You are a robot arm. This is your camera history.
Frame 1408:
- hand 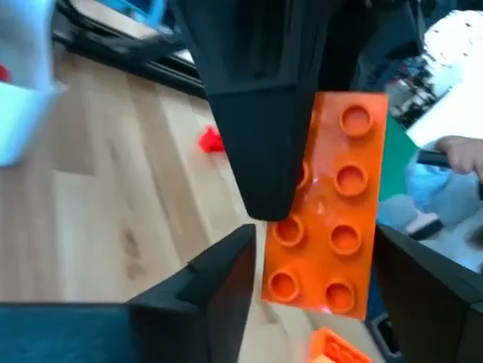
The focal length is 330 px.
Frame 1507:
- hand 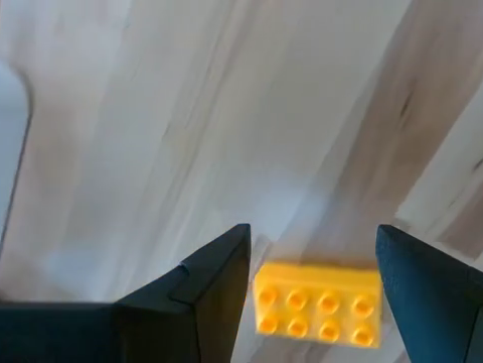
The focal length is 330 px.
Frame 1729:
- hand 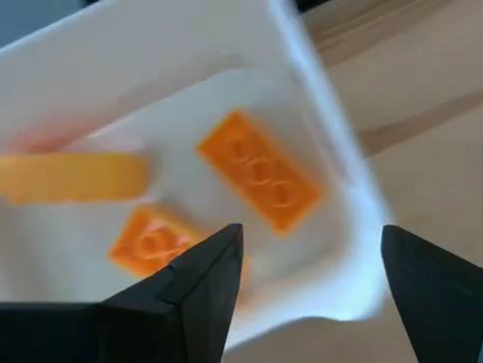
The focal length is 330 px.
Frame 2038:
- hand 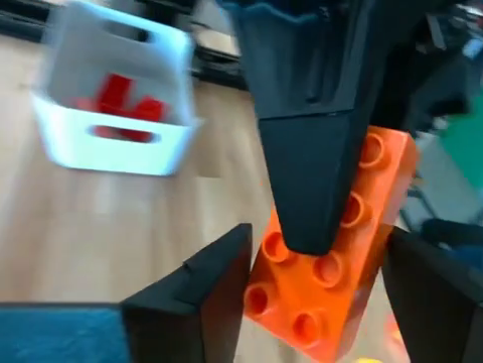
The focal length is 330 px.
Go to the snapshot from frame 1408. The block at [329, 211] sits 9cm from the camera.
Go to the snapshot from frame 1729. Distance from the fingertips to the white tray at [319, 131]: 10cm.
